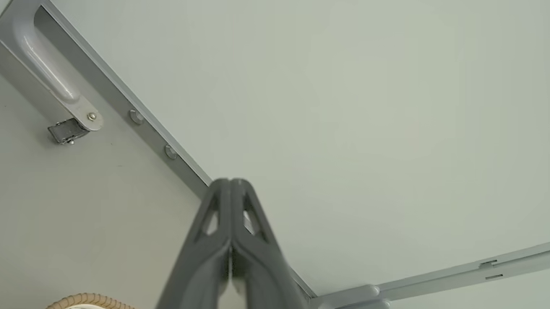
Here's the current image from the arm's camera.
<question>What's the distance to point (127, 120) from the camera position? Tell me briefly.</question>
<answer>72.2 cm from the camera.</answer>
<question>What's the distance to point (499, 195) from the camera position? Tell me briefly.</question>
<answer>70.4 cm from the camera.</answer>
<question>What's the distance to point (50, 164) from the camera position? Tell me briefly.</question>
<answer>52.5 cm from the camera.</answer>
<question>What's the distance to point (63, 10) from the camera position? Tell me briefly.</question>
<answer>56.7 cm from the camera.</answer>
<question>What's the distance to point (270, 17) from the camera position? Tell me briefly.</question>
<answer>55.2 cm from the camera.</answer>
